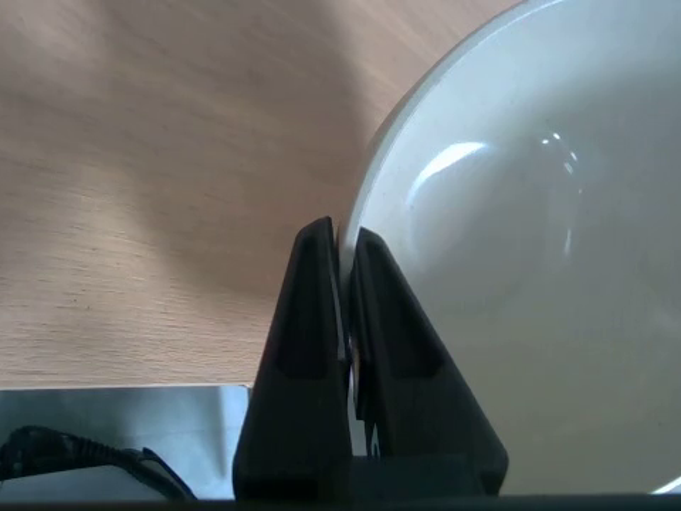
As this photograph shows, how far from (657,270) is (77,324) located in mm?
180

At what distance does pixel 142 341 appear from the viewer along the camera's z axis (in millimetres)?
127

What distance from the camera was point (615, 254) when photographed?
0.16m

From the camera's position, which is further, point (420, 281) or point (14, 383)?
point (420, 281)

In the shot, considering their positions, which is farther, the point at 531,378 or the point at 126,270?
the point at 531,378

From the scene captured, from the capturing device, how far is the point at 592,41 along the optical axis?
126 mm

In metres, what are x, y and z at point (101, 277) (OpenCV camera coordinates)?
(-0.065, 0.006, 0.120)

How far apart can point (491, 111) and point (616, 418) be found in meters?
0.10

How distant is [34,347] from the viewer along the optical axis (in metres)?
0.11

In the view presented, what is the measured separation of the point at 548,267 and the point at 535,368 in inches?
1.38

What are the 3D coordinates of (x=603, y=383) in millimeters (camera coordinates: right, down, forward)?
(87, 43, 159)

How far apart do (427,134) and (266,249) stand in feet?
0.23

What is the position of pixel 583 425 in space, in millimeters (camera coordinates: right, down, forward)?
(78, 55, 153)

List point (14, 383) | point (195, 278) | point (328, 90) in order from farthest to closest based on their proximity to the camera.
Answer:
point (328, 90)
point (195, 278)
point (14, 383)

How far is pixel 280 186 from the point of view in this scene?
0.574ft

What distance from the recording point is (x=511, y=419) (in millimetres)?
155

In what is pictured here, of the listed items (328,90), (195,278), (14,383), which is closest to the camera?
(14,383)

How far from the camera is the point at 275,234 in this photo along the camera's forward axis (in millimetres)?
171

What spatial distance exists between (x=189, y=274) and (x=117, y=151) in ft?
0.14

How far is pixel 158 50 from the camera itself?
142 mm

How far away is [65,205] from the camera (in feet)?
0.38

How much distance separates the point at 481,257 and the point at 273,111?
94 millimetres

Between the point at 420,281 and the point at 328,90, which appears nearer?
the point at 420,281
